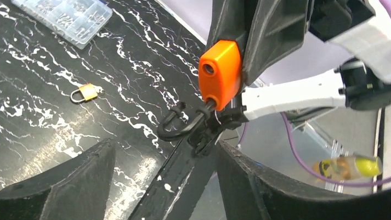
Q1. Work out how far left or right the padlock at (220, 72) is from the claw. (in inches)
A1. right by 1.4

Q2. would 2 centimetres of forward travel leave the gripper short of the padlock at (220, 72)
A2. yes

